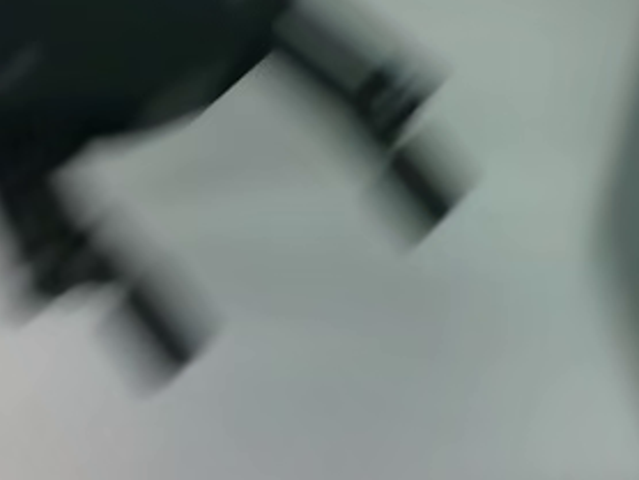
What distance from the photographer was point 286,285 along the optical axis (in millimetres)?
463

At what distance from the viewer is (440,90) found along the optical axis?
0.52 metres

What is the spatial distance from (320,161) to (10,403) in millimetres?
137

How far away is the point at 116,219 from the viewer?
1.564ft

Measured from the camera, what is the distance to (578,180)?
0.50 meters

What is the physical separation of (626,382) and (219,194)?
0.500ft

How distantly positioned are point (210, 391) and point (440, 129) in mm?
139

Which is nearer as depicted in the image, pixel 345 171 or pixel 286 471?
pixel 286 471

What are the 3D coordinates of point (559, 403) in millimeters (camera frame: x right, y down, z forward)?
(76, 52, 440)

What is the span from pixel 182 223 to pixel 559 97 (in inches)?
6.07

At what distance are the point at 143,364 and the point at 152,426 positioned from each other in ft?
0.07

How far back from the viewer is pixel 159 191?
485 mm

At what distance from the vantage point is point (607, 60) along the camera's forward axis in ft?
1.77

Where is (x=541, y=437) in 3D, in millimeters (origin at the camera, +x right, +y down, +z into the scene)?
(69, 61, 432)

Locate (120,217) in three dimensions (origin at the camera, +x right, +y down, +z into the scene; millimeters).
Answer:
(-67, -8, 477)

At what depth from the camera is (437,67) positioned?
0.53m

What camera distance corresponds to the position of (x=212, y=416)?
1.417 ft

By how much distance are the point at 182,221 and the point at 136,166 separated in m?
0.03

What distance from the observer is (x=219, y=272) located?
1.526 ft

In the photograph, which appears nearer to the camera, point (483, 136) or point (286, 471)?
point (286, 471)
